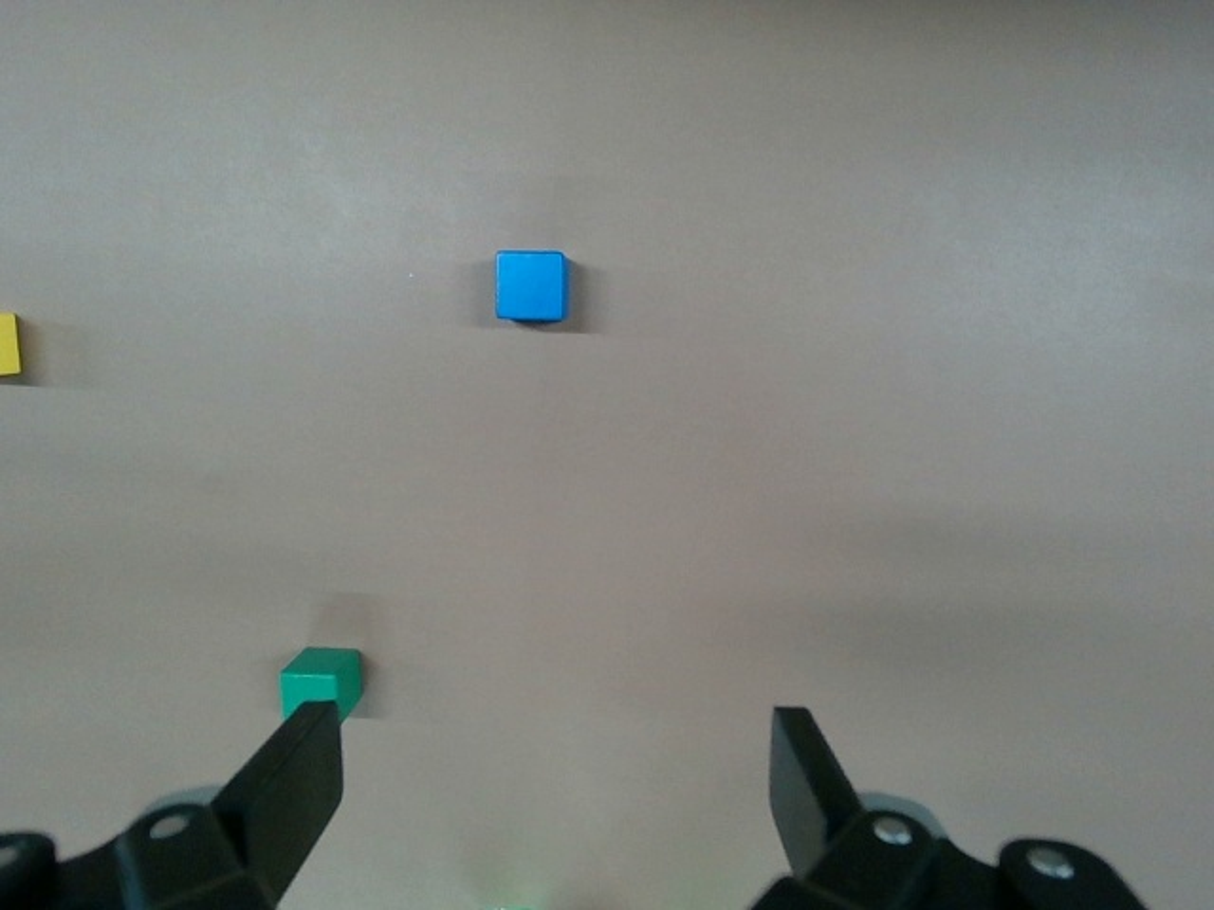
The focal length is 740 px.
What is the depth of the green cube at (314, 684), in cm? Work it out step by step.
Real size: about 6.5 cm
Edges: (281, 684), (361, 684)
Size in the image = 361 - 281 = 80 px
Depth = focal length * real size / size in the image = 740 * 6.5 / 80 = 60.1 cm
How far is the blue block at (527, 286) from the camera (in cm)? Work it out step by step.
Real size: about 5.1 cm
Edges: (497, 286), (568, 286)
Size in the image = 568 - 497 = 71 px
Depth = focal length * real size / size in the image = 740 * 5.1 / 71 = 53.2 cm
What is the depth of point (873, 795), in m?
0.640
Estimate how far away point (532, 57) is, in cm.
55.4
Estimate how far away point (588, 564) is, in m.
0.628
